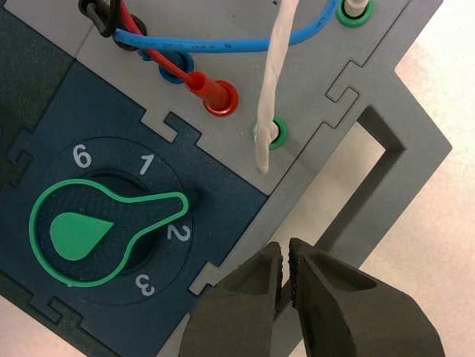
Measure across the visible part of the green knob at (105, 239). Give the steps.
Actual size: about 3.6 cm
Edge pixels: (99, 285), (112, 191)
Apparent size = sqrt((112 - 99)^2 + (285 - 191)^2) = 95 px
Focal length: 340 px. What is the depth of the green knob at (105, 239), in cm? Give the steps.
Distance from the camera = focal length * actual size / apparent size = 340 * 3.6 / 95 = 12.9 cm
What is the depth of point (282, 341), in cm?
14.5
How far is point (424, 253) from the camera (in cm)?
22.3
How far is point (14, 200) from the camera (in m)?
0.149
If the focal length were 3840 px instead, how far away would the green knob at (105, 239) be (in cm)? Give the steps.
Distance from the camera = focal length * actual size / apparent size = 3840 * 3.6 / 95 = 145.5 cm
